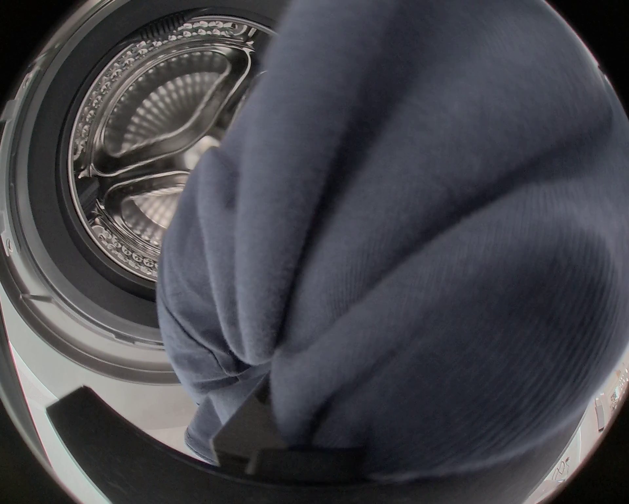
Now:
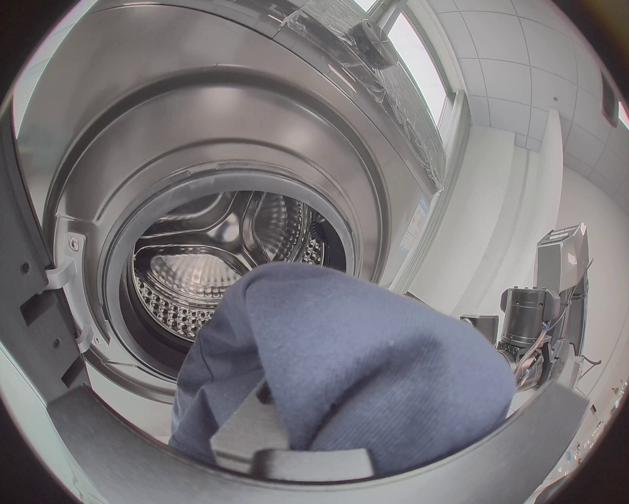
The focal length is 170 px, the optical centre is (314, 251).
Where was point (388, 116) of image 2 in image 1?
out of view
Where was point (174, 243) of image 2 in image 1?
[145, 175]
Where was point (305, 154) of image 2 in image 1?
out of view
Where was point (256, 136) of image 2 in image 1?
out of view
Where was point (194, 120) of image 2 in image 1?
out of view
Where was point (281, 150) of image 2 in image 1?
out of view
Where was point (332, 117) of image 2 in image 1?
out of view
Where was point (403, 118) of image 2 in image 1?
out of view
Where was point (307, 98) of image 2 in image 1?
out of view
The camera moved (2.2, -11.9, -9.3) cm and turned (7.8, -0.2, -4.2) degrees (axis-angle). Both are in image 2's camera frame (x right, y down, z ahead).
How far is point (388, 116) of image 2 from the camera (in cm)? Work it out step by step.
Same point in image 1: out of view, so can't triangulate
Depth by eye ≈ 15.1 cm
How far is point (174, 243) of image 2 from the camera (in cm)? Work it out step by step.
Same point in image 1: (145, 175)
Lens distortion: too large to triangulate
Depth by eye ≈ 34.1 cm
